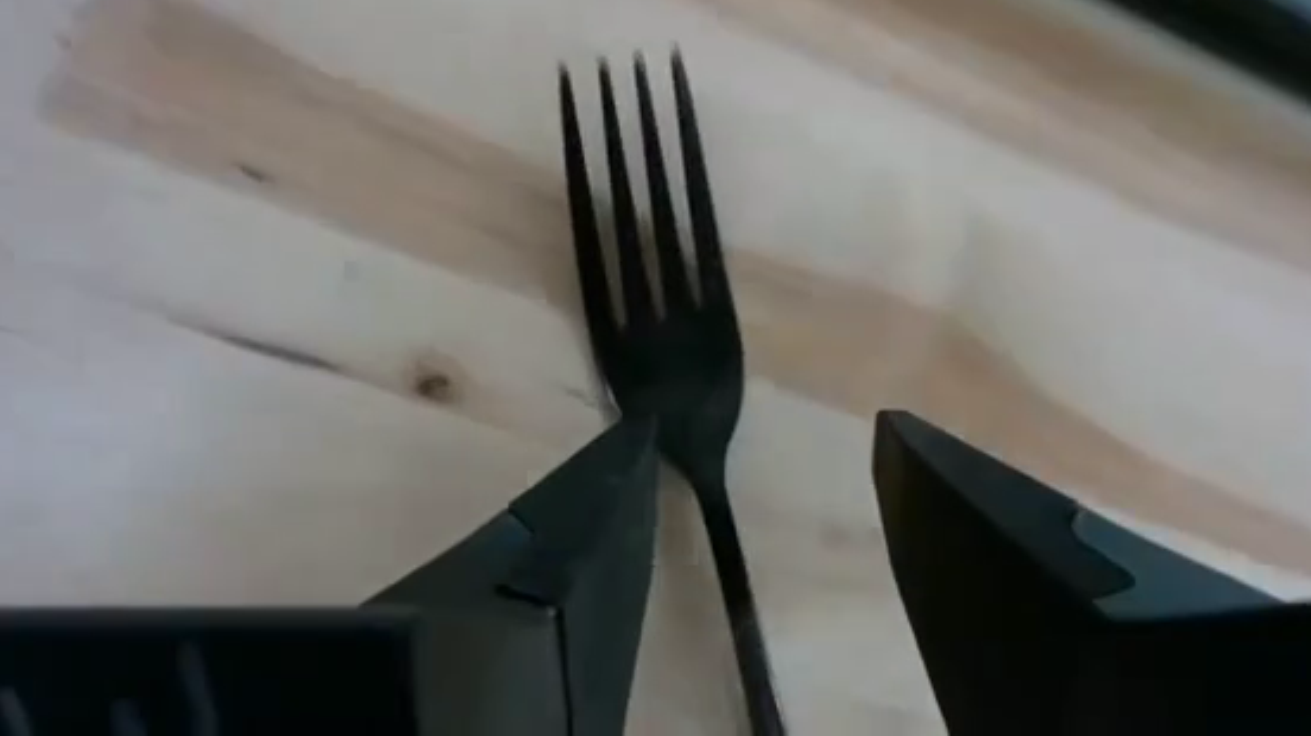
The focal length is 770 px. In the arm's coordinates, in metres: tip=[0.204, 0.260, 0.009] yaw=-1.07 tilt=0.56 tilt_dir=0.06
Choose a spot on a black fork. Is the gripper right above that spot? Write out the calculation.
Black fork: pixel (649, 333)
Where the gripper would land: (735, 446)
Error right in the picture ≈ -0.014 m
Error up in the picture ≈ 0.018 m
Picture right, in the arm's axes = (cos(yaw), sin(yaw)) = (cos(-1.07), sin(-1.07)) = (0.480, -0.877)
Picture up, in the arm's axes = (-sin(yaw), cos(yaw)) = (0.877, 0.480)
Move = error right × picture right + error up × picture up = -0.014 × (0.480, -0.877) + 0.018 × (0.877, 0.480) = (0.009, 0.021) m
Goal = tip + move = (0.204, 0.260) + (0.009, 0.021) = (0.213, 0.281) m
Distance to move = √(0.009² + 0.021²) = 0.023 m
Lined up (within 0.02 m)? 0.023 ≥ 0.02, so no
